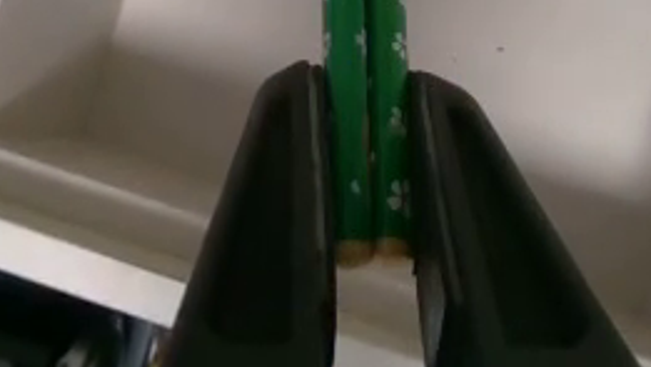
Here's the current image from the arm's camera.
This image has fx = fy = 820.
the point at (597, 113) observed depth: 446 mm.
the point at (148, 188) camera depth: 360 mm.
the point at (178, 195) z-depth: 363 mm.
closer to camera (the point at (133, 295) vs the point at (11, 328)): The point at (133, 295).
depth of the point at (51, 210): 323 mm.
the point at (16, 73) distance from lens: 369 mm.
Euclidean distance the point at (11, 328) to the point at (133, 295): 427 mm.
